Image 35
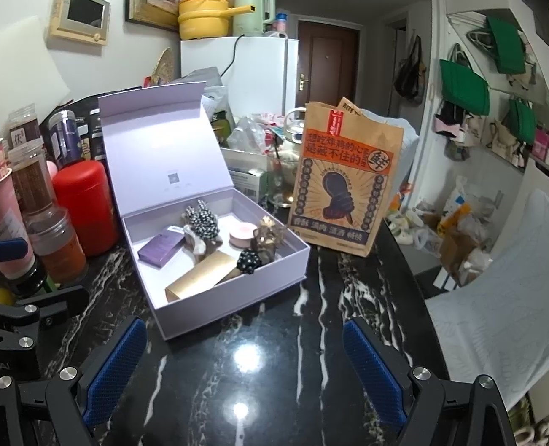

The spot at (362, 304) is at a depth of 0.35 m.
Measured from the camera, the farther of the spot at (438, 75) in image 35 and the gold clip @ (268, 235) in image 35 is the spot at (438, 75) in image 35.
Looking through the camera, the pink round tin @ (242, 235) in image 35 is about 0.43 m away.
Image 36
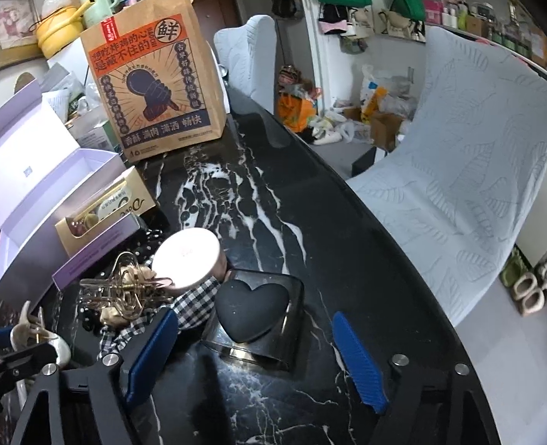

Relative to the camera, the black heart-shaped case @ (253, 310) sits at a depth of 0.10 m.
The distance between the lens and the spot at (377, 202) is 0.57 m.
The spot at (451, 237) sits 0.45 m from the camera.
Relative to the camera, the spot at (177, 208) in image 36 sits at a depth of 0.22 m.
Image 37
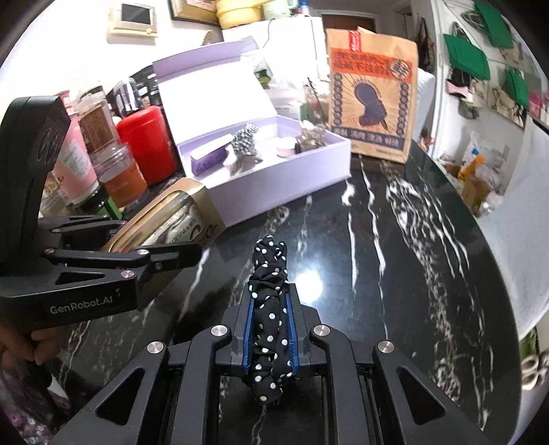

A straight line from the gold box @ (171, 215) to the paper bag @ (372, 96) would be 0.35 m long.
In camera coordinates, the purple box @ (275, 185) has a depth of 0.25 m.
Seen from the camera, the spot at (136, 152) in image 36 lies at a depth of 0.30 m.
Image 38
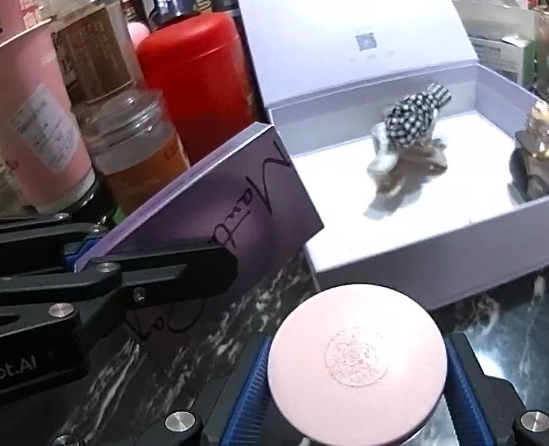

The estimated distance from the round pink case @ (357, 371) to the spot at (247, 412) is 0.03 m.
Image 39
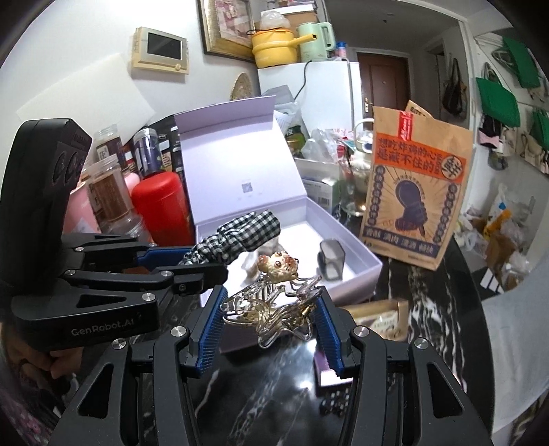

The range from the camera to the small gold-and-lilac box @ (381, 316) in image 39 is 0.19 m.
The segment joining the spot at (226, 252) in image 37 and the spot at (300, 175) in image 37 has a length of 0.13 m.
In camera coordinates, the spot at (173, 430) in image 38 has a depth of 0.08 m.
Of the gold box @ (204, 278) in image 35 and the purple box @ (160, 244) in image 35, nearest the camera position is the gold box.
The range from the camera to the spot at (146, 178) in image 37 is 0.36 m.
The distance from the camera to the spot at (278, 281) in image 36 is 0.11 m.
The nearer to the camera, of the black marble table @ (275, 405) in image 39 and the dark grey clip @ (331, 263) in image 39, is the black marble table.
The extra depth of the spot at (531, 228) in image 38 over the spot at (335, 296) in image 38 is 0.08 m.
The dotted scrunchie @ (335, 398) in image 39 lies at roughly 0.15 m from the camera.
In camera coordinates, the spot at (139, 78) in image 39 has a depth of 0.38 m.
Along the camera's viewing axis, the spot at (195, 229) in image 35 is 0.39 m out.
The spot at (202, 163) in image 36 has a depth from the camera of 0.27 m.
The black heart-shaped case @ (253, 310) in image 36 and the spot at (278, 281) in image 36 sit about 0.02 m from each other.
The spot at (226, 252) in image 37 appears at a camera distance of 0.23 m.
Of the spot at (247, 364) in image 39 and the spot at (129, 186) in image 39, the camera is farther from the spot at (129, 186) in image 39.
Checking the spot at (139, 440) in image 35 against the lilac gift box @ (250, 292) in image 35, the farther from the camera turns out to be the lilac gift box @ (250, 292) in image 35.
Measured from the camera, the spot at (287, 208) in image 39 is 0.41 m away.
